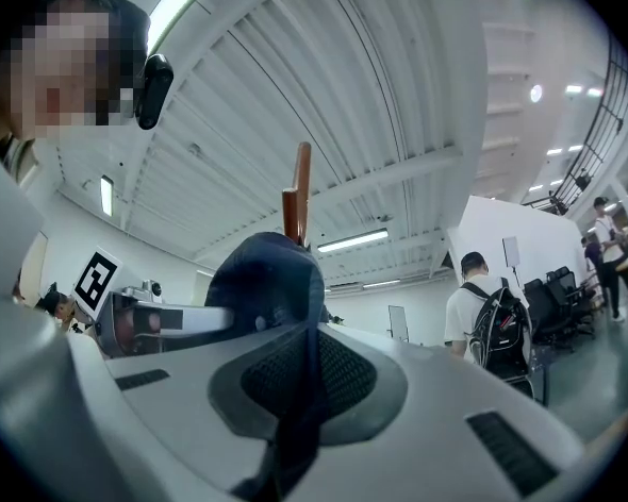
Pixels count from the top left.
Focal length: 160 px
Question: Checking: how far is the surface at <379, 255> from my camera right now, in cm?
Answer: 400.2 centimeters

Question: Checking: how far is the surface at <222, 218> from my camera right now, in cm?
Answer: 262.3 centimeters

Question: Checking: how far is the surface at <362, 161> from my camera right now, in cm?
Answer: 165.7 centimeters

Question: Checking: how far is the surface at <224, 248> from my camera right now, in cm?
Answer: 319.0 centimeters

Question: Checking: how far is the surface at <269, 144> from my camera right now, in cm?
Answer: 147.8 centimeters

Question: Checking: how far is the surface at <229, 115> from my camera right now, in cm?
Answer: 115.6 centimeters

